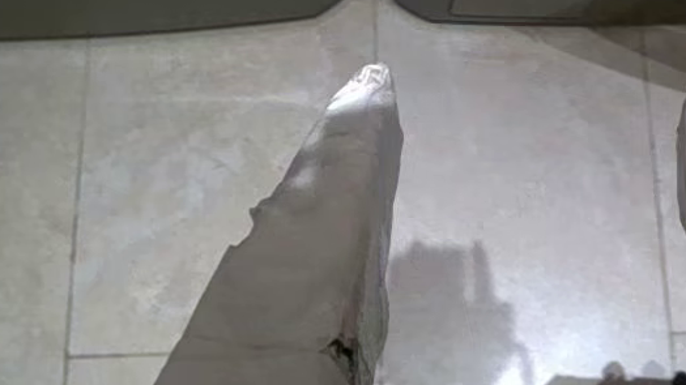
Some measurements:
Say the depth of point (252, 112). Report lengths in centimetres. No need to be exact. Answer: Roughly 104 centimetres.
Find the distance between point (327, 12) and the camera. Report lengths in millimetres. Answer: Somewhere near 1054 millimetres.
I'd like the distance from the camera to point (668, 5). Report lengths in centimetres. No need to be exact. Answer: Somewhere near 97 centimetres.
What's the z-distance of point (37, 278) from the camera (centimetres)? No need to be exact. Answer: The camera is 102 centimetres from point (37, 278).
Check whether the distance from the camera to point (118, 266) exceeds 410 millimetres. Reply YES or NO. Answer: YES
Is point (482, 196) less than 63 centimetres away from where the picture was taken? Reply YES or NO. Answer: NO
